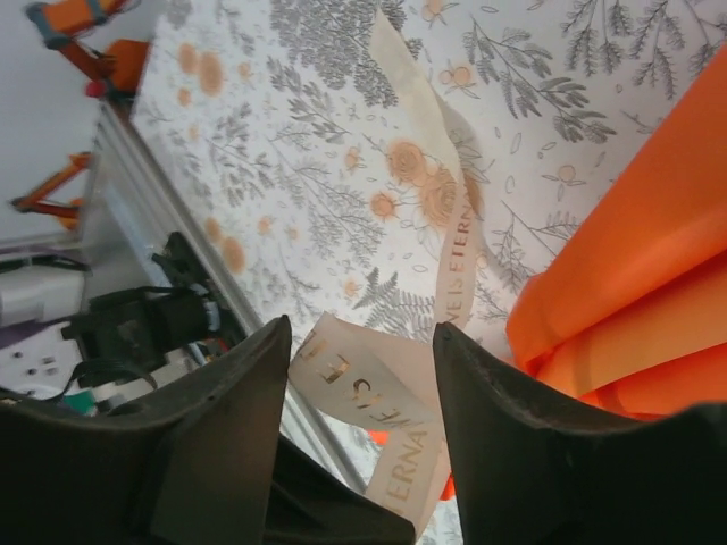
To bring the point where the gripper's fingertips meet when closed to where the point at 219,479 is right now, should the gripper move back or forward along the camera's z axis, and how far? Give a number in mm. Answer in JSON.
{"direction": "back", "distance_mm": 69}

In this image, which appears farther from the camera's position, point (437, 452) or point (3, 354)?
point (3, 354)

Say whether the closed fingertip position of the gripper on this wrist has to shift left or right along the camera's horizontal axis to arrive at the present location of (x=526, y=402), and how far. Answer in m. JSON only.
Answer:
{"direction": "right", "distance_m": 0.030}

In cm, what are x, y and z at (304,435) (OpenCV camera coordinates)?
(-6.5, 17.7, 47.9)

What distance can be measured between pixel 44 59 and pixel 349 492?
1.936 feet

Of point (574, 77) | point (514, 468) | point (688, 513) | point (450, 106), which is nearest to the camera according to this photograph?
point (688, 513)

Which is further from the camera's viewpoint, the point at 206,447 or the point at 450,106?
the point at 450,106

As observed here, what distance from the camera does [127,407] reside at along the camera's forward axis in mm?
76

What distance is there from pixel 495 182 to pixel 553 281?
101 millimetres

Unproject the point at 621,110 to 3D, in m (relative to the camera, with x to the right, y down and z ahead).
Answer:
(0.134, -0.084, 0.231)

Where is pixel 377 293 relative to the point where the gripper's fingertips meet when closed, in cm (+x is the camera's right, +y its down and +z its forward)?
(1.1, -0.1, 21.7)

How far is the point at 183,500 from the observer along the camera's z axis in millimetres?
66

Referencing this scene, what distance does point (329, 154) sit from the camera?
363 millimetres

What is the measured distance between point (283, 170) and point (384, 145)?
114 millimetres

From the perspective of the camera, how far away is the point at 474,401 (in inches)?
3.73

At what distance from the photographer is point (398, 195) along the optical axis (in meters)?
0.331

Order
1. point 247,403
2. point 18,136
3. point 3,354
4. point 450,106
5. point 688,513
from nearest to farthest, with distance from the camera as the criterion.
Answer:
point 688,513, point 247,403, point 450,106, point 3,354, point 18,136

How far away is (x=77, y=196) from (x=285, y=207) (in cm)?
48.8

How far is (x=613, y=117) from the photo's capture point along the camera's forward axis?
0.235 metres

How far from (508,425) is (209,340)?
0.505 meters

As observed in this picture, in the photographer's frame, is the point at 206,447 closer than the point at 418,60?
Yes

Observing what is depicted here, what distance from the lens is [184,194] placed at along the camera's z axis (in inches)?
20.18

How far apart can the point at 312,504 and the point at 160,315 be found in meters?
0.374

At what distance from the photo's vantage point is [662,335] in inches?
6.51

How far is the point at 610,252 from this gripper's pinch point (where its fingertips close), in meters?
0.106

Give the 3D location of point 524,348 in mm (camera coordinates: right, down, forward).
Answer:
(80, 39, 226)

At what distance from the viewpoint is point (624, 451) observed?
4.5 cm
